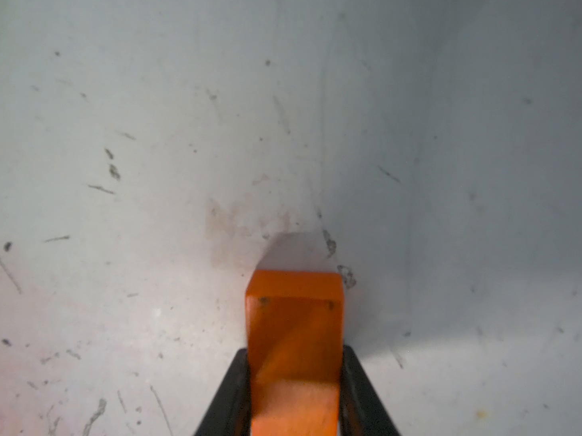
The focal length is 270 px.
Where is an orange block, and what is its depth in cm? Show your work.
Pixel: (293, 303)
Endpoints: (248, 352), (341, 352)
Apparent size = 341 - 248 = 93 px
Physical size ≈ 2.7 cm
Depth = focal length * physical size / apparent size = 270 * 2.7 / 93 = 7.8 cm
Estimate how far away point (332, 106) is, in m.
0.075
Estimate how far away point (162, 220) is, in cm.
8.7
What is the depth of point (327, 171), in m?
0.080
